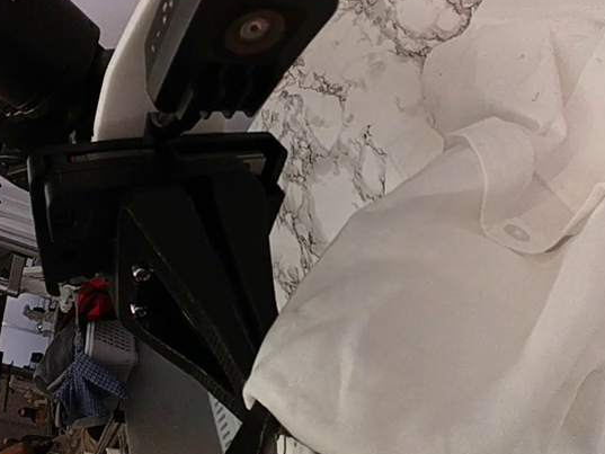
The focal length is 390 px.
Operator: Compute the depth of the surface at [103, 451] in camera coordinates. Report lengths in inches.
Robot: around 28.5 inches
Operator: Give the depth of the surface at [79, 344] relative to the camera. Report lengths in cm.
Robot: around 62.4 centimetres
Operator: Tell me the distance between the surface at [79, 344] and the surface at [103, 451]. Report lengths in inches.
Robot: around 12.7 inches
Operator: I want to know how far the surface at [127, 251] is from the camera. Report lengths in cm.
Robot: around 11.5 centimetres
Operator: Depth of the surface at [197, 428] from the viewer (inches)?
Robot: around 17.6 inches
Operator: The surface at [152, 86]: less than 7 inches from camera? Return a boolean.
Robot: true
